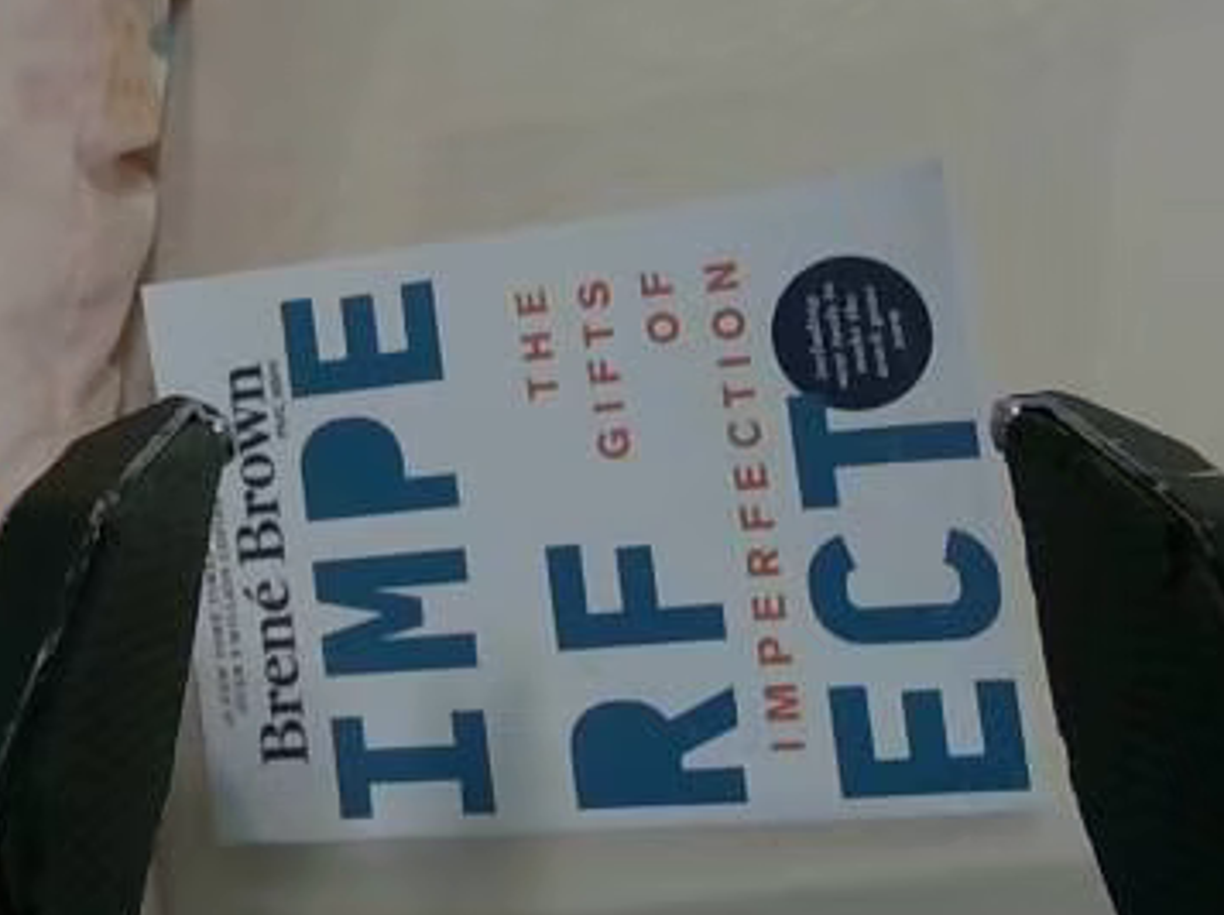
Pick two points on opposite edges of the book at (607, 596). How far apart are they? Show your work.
Physical span ≈ 14.6 cm
Edge pixels: (549, 226), (644, 828)
Span in the image = sqrt((644 - 549)^2 + (828 - 226)^2) = 609 px
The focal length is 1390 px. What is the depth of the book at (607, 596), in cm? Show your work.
Distance from the camera = focal length * physical span / span in the image = 1390 * 14.6 / 609 = 33.3 cm
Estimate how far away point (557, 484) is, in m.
0.34
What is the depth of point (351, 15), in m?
0.48
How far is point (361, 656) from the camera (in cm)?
34.9
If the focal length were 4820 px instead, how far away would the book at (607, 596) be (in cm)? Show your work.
Distance from the camera = focal length * physical span / span in the image = 4820 * 14.6 / 609 = 115.6 cm
